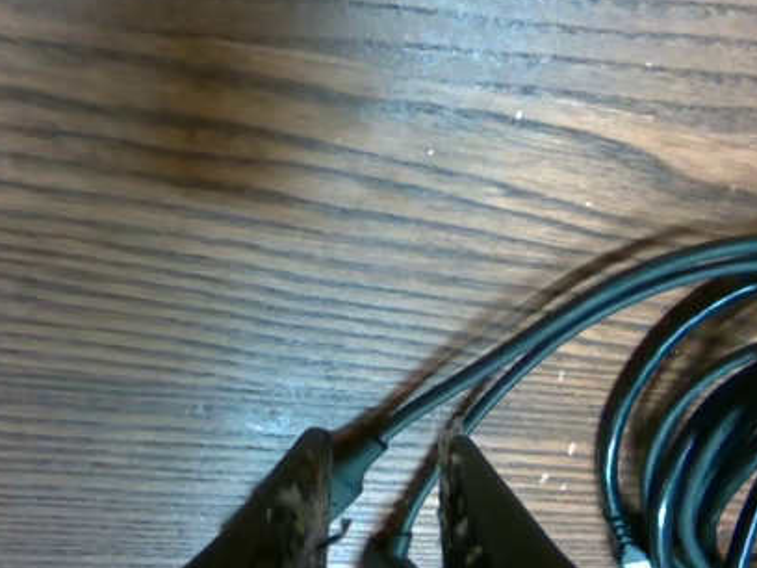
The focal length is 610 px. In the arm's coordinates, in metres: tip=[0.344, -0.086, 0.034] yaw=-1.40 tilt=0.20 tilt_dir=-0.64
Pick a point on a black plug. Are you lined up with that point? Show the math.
Black plug: pixel (390, 554)
Going straight down, the gripper lands at: (362, 341)
Gap right in the image ≈ 0.008 m
Gap up in the image ≈ -0.061 m
Image right, in the arm's axes = (cos(yaw), sin(yaw)) = (cos(-1.40), sin(-1.40)) = (0.170, -0.985)
Image up, in the arm's axes = (-sin(yaw), cos(yaw)) = (0.985, 0.170)
Move = gap right * image right + gap up * image up = 0.008 * (0.170, -0.985) + (-0.061) * (0.985, 0.170) = (-0.059, -0.018) m
Goal = tip + move = (0.344, -0.086) + (-0.059, -0.018) = (0.285, -0.104) m
Length of the move = sqrt((-0.059)^2 + (-0.018)^2) = 0.062 m
Lined up (within 0.02 m)? 0.062 >= 0.02, so no
